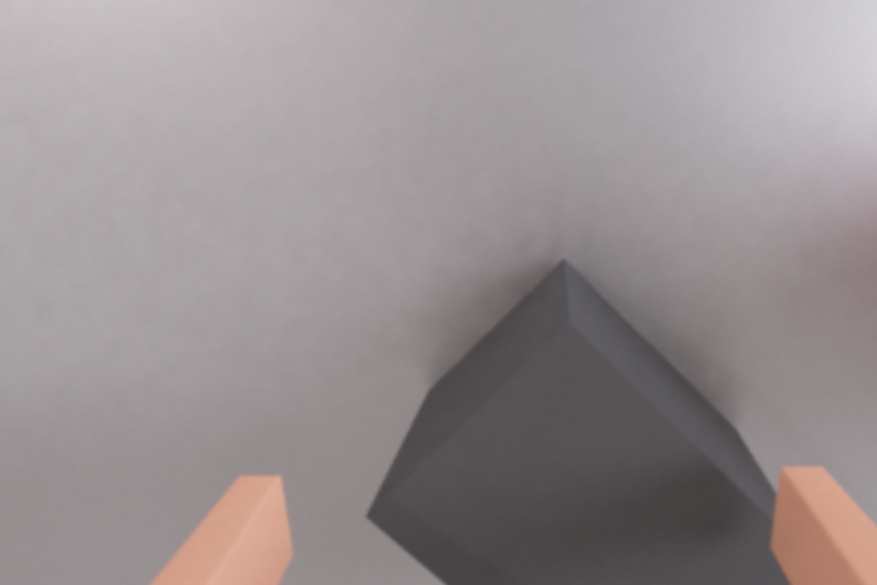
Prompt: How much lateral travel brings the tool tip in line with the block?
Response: right 1 cm

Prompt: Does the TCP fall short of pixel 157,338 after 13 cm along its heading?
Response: nope

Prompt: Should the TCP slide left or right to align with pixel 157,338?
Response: left

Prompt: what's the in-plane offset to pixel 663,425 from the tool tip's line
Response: right 2 cm; up 1 cm

